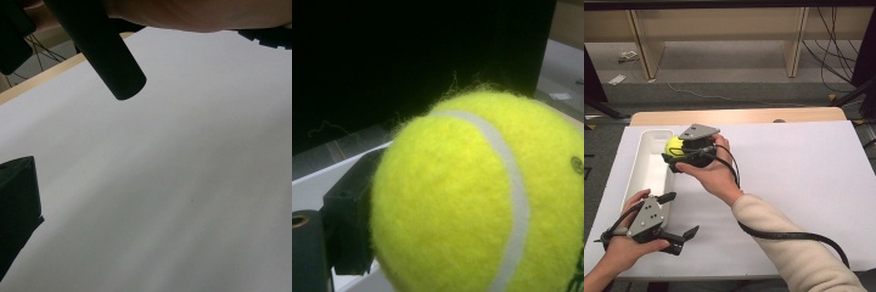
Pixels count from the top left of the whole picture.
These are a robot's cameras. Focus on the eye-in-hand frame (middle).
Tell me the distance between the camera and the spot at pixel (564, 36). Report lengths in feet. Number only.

5.3

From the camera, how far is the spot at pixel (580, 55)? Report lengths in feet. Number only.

7.5

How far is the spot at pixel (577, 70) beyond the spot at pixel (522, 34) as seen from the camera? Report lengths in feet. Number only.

2.9

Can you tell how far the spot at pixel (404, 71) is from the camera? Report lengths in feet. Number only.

3.9

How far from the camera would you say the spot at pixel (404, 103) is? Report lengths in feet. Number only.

4.3

